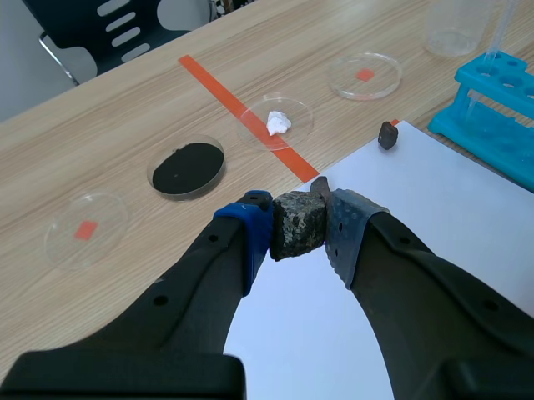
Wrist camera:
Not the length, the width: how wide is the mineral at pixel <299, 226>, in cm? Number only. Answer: 2.4
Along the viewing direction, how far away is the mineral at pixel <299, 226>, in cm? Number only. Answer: 13.8
